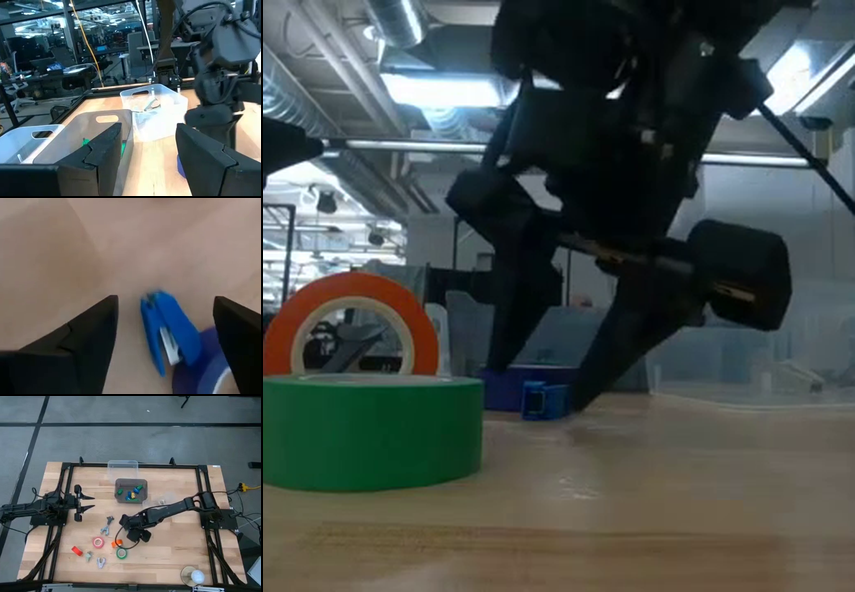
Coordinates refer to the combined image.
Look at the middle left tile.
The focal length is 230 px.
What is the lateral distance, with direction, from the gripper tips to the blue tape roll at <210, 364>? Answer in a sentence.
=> I need to move sideways to line up with the blue tape roll at <210, 364>, and the move is 1.9 cm right.
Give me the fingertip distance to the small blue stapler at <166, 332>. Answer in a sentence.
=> The distance from the fingertips to the small blue stapler at <166, 332> is 1.2 cm.
